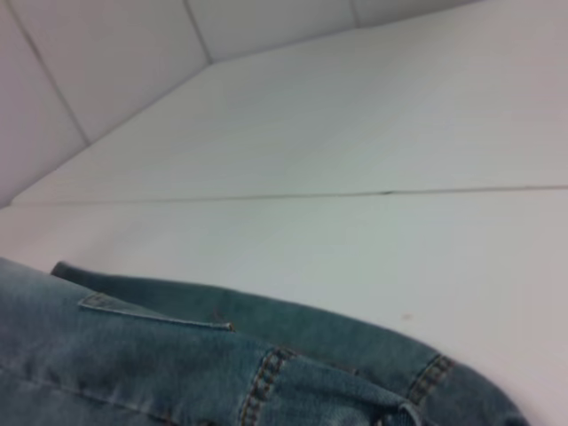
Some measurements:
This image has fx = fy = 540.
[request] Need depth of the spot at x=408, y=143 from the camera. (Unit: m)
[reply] Approx. 0.531 metres
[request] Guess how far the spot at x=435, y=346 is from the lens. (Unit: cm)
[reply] Approx. 29.4 centimetres
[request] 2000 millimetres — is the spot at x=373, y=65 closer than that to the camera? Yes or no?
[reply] Yes
